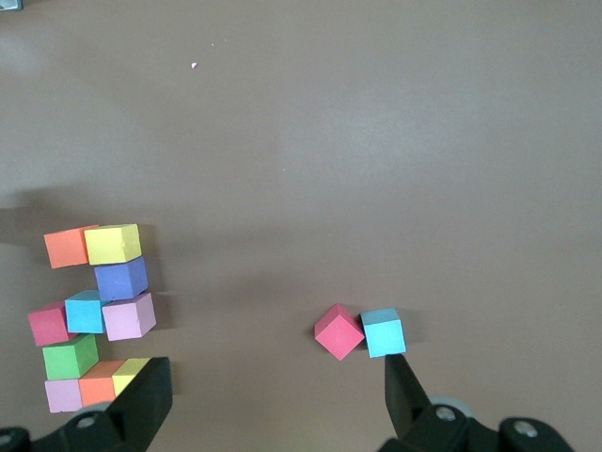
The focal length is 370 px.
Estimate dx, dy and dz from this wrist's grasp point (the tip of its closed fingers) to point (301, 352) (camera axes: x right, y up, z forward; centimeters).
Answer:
(0.8, -17.0, 50.5)

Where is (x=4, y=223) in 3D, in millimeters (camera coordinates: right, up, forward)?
(-546, 7, 658)

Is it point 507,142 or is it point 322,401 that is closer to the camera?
point 507,142

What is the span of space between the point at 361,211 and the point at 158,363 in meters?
0.52

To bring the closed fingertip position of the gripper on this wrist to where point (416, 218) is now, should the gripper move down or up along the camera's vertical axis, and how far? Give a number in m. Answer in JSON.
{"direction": "up", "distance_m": 0.075}

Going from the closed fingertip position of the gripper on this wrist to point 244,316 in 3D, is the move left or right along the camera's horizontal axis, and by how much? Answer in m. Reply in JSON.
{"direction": "left", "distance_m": 0.097}

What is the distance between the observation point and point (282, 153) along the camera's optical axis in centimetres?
62.4

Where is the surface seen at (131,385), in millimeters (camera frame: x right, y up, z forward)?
(-62, -57, 131)

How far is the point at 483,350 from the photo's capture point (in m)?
0.66

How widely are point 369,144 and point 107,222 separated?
1.585 feet

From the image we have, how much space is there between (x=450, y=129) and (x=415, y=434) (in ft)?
1.96

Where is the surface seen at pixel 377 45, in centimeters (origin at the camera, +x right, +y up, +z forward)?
(12.3, 29.9, 59.6)

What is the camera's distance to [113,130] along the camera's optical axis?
63.0 centimetres

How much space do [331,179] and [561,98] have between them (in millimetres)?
400

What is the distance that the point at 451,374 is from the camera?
0.67m

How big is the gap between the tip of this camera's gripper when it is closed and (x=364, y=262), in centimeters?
49.4

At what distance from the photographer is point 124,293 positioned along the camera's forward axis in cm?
60.5

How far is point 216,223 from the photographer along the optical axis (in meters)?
0.64

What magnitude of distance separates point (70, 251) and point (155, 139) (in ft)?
0.76

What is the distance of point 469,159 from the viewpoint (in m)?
0.61

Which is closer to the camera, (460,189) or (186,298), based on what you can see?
(460,189)

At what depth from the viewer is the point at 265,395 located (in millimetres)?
683

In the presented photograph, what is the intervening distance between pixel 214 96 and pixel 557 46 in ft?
1.86

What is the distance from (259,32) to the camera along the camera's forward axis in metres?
0.60
